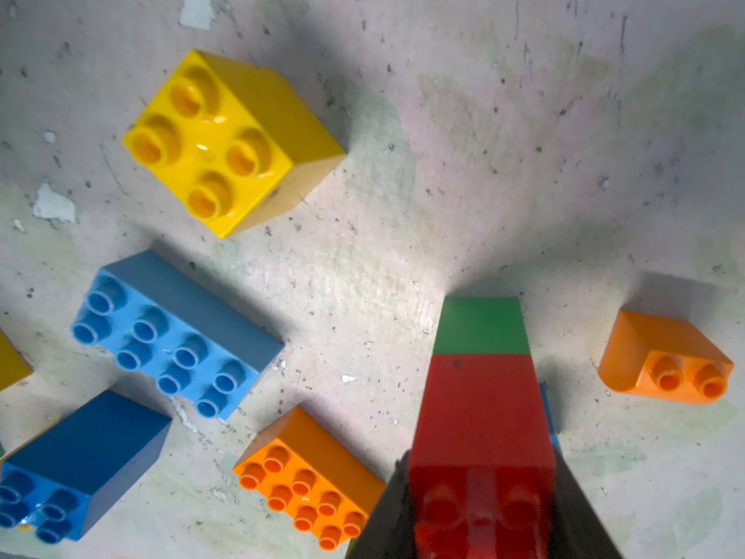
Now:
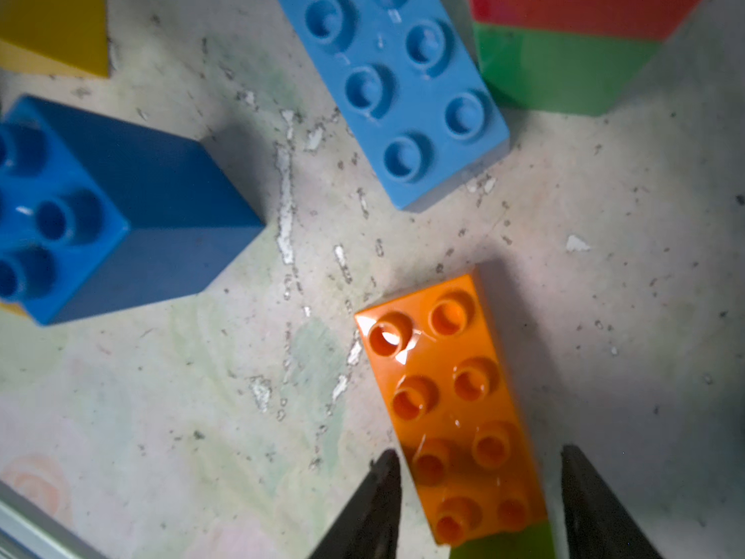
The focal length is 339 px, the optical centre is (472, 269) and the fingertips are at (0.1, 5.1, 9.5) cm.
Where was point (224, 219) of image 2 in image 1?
[145, 434]
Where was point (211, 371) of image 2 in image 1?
[186, 493]
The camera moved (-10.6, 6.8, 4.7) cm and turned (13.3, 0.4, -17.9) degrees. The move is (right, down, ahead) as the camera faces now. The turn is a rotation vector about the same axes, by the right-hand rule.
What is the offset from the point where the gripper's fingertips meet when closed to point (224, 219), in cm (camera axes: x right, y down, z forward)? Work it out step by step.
Match in image 1: (145, 434)
Lens distortion: small, but non-square pixels can throw off triangulation
Depth by eye ~ 9.0 cm
Right of the camera = (x - centre x) * depth / focal length = (224 - 472) * 9.0 / 339 = -6.6 cm
Down from the camera = (y - centre y) * depth / focal length = (219 - 269) * 9.0 / 339 = -1.3 cm
From the fingertips = (right, down, depth) - fingertips = (-6.6, -1.3, 9.0) - (0.1, 5.1, 9.5) = (-6.7, -6.4, -0.5) cm
Between the fingers? no
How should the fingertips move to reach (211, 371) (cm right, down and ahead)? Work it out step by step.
Match in image 1: (186, 493)
Lens distortion: small
Without the rotation = (186, 493) rotated by (-13.3, -0.4, 17.9) degrees = (54, 501)
Disparity in x = 54 - 211 = -157 px
Pixels from centre = 54 - 472 = -418 px
Depth = (focal length * move right - pixels from centre * move ahead) / disparity = (339 * (-10.6) - (-418) * 4.7) / (-157) = (-3593.4 - (-1964.6)) / (-157) = -1628.8 / (-157) = 10.4 cm
Right of the camera ~ -8.1 cm
Down from the camera ~ 2.9 cm
From the fingertips = (right, down, depth) - fingertips = (-8.1, 2.9, 10.4) - (0.1, 5.1, 9.5) = (-8.2, -2.2, 0.9) cm
Between the fingers? no
